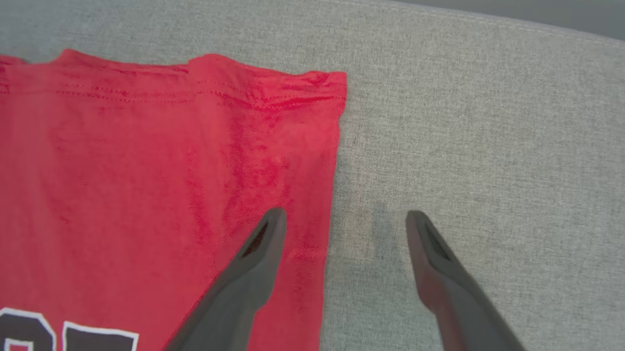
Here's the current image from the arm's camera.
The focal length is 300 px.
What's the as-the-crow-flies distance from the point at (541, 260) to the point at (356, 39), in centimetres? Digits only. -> 15.6
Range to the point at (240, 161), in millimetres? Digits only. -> 162
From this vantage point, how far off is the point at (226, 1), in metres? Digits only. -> 0.180
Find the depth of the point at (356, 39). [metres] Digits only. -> 0.171
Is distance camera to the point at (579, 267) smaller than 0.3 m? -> Yes
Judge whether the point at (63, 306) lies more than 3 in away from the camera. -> Yes
